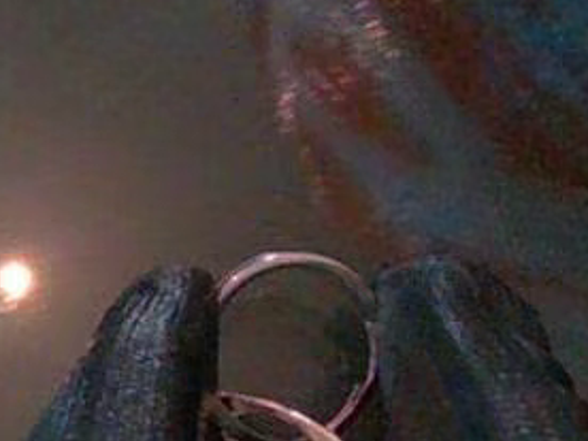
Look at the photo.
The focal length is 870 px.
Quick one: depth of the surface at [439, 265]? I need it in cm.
Approx. 9.5 cm
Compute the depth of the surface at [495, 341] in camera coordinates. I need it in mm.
Approx. 80 mm
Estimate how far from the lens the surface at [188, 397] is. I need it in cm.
Approx. 7.5 cm
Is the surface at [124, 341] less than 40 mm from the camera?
Nope
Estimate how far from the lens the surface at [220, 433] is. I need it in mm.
Approx. 91 mm
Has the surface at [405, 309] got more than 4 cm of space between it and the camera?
Yep
